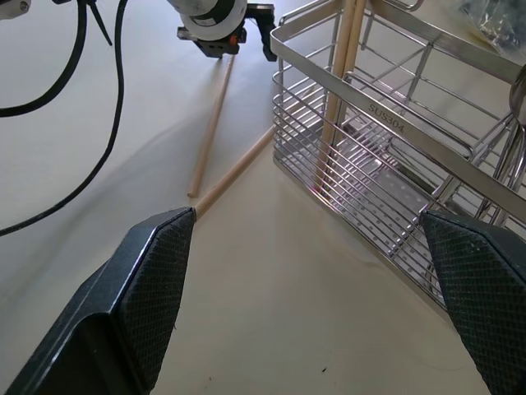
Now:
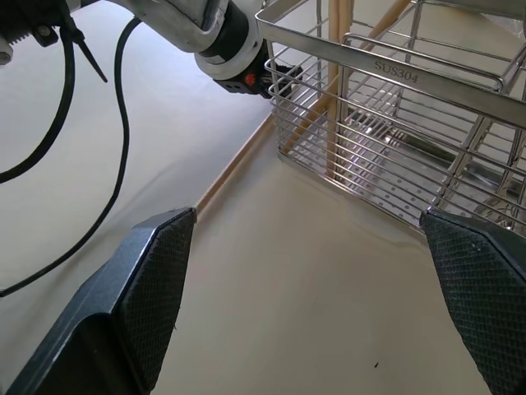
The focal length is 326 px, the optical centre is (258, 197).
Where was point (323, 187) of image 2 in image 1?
[309, 198]
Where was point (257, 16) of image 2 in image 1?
[271, 31]
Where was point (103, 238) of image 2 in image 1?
[91, 211]
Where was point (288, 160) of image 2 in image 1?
[280, 164]
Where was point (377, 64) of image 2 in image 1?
[371, 107]
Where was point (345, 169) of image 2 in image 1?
[331, 187]
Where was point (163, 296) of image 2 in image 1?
on the gripper
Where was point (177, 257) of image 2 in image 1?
on the gripper
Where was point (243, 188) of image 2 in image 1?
[233, 185]
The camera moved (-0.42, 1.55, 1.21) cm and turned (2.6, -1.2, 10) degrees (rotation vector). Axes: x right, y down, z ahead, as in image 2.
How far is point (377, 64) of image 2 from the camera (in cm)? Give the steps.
Same point in image 1: (371, 107)
Lens distortion: small
With the camera's turn undone = (371, 107) rotated by (-2.6, 1.2, -10) degrees = (361, 103)
Shift in y = 103 - 64 = 39 px
Pixels from centre = 103 - 197 = -94 px
Depth = (focal length * move down - pixels from centre * move ahead) / shift = (326 * 1.55 - (-94) * 1.21) / 39 = (505.3 - (-113.74)) / 39 = 619.04 / 39 = 15.9 cm
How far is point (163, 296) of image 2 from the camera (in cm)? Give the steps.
Same point in image 1: it moves with the camera, so can't triangulate
Estimated depth: about 7.4 cm
